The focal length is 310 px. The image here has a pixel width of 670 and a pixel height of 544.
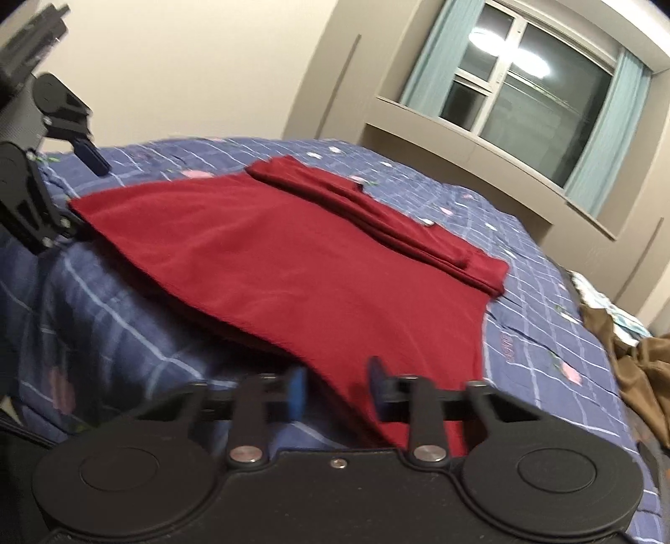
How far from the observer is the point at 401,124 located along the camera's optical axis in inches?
68.57

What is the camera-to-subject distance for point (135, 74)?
2.698 feet

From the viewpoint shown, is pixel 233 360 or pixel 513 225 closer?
pixel 233 360

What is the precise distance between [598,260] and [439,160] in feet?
4.208

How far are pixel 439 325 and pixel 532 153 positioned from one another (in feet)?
8.620

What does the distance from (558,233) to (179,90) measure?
2258mm

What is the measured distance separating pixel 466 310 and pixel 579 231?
6.189 ft

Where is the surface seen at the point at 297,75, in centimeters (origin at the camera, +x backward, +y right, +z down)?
(-174.3, -28.4, -144.0)

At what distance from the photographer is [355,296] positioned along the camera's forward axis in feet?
0.839

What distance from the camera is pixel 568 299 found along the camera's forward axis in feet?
1.978

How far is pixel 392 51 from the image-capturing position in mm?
1547

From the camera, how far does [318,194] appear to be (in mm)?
442

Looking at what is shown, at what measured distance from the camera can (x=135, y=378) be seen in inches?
5.82

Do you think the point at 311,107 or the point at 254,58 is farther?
the point at 311,107

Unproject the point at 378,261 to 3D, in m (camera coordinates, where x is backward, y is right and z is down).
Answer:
(-0.348, 0.043, -0.031)

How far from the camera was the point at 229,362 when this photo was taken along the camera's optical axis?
16.2 centimetres

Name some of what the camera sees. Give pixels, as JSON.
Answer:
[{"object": "dark window", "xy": [508, 62]}]

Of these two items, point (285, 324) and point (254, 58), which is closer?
point (285, 324)
